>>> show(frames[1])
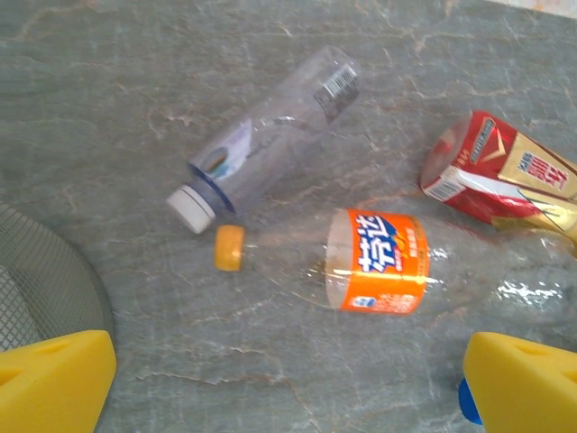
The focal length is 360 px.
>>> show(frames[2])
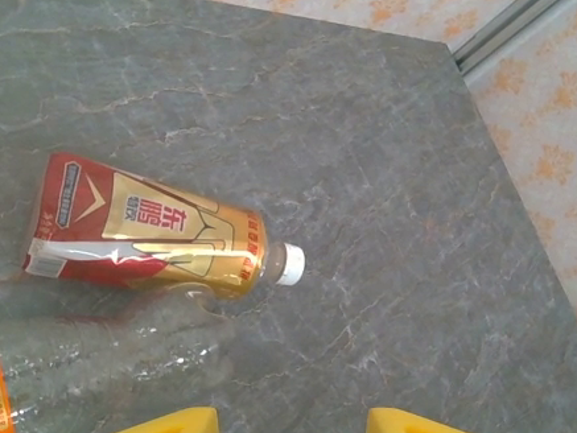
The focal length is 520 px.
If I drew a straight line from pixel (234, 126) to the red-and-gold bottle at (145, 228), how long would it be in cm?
Best guess: 18.3 centimetres.

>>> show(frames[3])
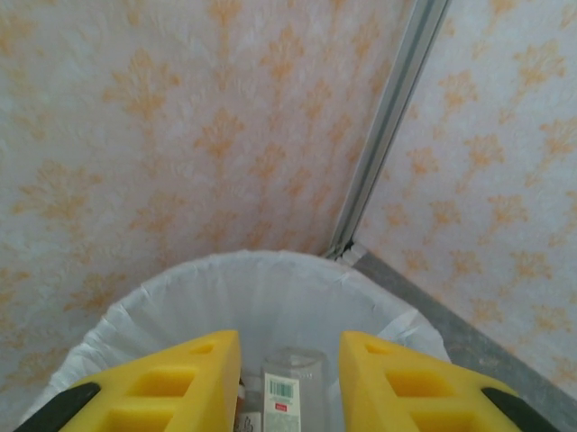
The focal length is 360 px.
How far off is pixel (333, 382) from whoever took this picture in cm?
It's 35.4 centimetres away.

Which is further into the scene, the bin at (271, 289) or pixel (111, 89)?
The bin at (271, 289) sits farther back.

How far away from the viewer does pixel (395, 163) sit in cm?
It's roughly 61.7 centimetres from the lens.

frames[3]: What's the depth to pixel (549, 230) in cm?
Depth: 49.1 centimetres.

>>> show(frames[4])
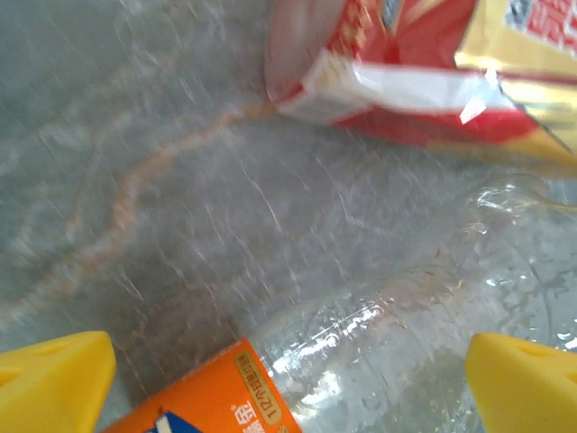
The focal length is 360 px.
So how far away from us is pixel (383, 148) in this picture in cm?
Depth: 15.3 centimetres.

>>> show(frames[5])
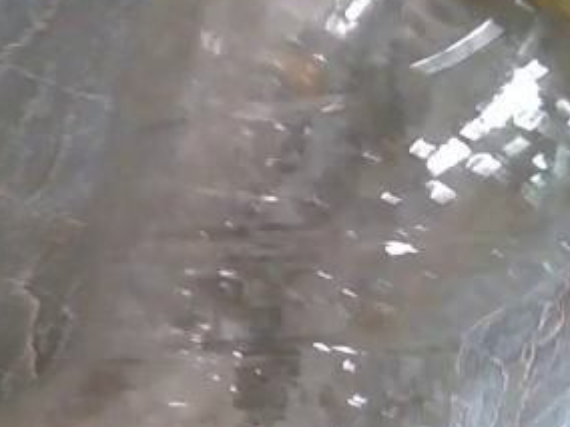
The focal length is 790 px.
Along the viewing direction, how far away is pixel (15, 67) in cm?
Its depth is about 14.4 centimetres.

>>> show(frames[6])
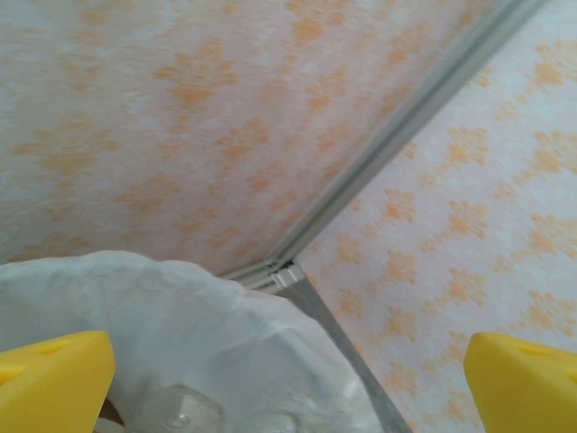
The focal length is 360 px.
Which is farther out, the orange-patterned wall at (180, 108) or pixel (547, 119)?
Farther: pixel (547, 119)

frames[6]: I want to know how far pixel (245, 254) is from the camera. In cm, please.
Around 60.6 centimetres.

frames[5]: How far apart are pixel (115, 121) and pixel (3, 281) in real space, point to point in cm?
I get 3.6 centimetres.

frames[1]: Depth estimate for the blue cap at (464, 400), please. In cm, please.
The depth is 24.2 centimetres.

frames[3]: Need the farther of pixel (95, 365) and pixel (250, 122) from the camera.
Probably pixel (250, 122).

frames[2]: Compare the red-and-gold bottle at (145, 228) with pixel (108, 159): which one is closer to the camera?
That's the red-and-gold bottle at (145, 228).

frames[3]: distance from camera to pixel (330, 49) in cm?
Depth: 38.0 centimetres.

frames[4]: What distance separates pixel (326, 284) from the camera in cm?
Maybe 14.9 centimetres.

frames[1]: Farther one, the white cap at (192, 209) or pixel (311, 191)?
Pixel (311, 191).

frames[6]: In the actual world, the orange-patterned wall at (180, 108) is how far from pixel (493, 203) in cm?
Roughly 39.0 centimetres.

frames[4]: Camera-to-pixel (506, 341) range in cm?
It's 8.3 centimetres away.

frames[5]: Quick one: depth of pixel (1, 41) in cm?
The camera is 14.4 centimetres from pixel (1, 41).

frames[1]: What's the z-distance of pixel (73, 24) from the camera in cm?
31.3 centimetres from the camera.

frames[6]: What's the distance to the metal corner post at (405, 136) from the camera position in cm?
About 48.4 centimetres from the camera.

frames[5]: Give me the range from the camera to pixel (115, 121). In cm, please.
That's 14.5 centimetres.

